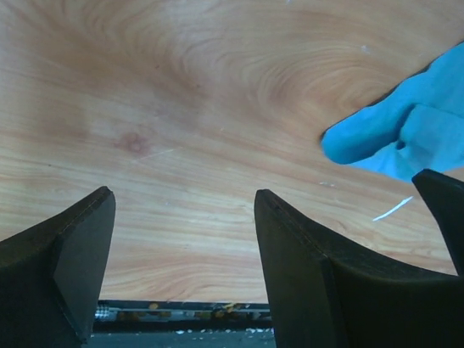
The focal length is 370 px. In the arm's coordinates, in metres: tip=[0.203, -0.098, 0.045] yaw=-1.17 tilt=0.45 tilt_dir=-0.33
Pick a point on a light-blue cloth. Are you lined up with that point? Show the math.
Light-blue cloth: pixel (445, 110)
Where the gripper would land: (161, 145)
Gap right in the image: about 0.183 m
Gap up in the image: about -0.002 m
Image right, in the arm's axes = (cos(yaw), sin(yaw)) = (cos(-1.17), sin(-1.17)) = (0.390, -0.921)
Image up, in the arm's axes = (-sin(yaw), cos(yaw)) = (0.921, 0.390)
Move = gap right * image right + gap up * image up = 0.183 * (0.390, -0.921) + (-0.002) * (0.921, 0.390) = (0.070, -0.169) m
New position = tip + move = (0.203, -0.098) + (0.070, -0.169) = (0.273, -0.267) m
Distance to move = sqrt(0.070^2 + (-0.169)^2) = 0.183 m
Lined up (within 0.02 m)? 0.183 >= 0.02, so no
